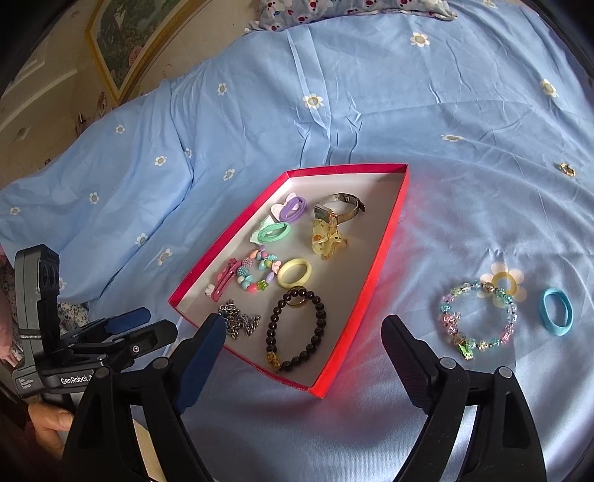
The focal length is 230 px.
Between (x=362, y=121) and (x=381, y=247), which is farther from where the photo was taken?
(x=362, y=121)

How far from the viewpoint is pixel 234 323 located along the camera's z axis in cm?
20.3

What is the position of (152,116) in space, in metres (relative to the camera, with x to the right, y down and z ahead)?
(-0.600, -0.553, 0.647)

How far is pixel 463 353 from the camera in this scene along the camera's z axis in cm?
10.3

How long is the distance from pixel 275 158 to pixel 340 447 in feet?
1.859

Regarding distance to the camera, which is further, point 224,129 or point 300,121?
point 224,129

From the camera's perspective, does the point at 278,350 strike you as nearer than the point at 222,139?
Yes

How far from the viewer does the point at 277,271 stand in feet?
0.772

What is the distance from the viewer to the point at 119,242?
0.531m

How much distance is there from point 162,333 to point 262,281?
12.5cm

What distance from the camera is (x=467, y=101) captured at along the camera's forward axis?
284mm

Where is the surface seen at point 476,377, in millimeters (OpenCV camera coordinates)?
(64, 45, 56)

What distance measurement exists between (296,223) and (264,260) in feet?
0.229

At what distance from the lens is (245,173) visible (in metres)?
0.565

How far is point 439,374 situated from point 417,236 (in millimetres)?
165

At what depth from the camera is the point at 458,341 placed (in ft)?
0.364

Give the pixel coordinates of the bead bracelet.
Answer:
(479, 315)

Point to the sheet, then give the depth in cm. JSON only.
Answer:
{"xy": [371, 92], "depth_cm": 39.3}

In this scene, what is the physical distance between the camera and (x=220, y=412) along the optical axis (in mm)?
137
